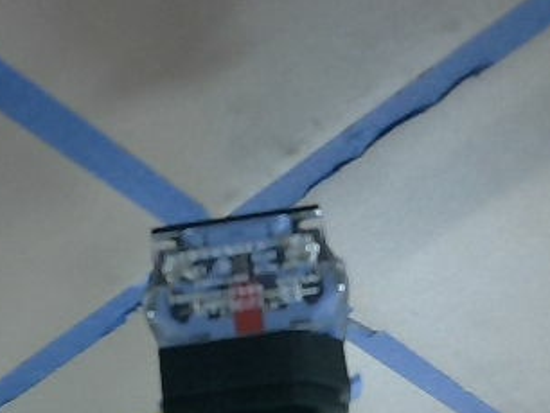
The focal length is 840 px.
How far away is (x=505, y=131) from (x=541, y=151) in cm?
1.4

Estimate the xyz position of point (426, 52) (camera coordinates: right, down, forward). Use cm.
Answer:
(3.2, -3.2, 18.5)

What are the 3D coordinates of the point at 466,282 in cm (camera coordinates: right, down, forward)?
(5.5, 2.2, 24.7)

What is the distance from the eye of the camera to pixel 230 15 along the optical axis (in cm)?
16.9

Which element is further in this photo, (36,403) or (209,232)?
(36,403)

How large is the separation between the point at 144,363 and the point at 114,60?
10.8 cm

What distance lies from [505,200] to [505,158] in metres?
0.015

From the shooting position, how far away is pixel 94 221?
20.0 centimetres

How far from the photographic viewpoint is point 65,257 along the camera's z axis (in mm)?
207

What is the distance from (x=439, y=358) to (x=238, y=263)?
145mm

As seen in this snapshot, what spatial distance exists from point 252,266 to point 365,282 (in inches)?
3.76

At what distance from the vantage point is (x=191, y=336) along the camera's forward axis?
0.466ft

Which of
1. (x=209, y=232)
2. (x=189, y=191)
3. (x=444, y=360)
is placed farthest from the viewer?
(x=444, y=360)

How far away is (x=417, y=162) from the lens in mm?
208

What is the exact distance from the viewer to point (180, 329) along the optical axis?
14.3 cm

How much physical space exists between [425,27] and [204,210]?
0.216ft

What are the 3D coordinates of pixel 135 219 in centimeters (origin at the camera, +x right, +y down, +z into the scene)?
(-3.4, 0.3, 20.3)

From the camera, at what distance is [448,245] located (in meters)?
0.234

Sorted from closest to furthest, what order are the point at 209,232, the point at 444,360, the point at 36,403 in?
the point at 209,232 < the point at 36,403 < the point at 444,360

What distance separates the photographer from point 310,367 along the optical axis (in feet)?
0.456

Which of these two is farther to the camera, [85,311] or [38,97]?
[85,311]

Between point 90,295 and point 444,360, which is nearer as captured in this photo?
point 90,295

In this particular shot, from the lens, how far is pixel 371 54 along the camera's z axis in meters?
0.182
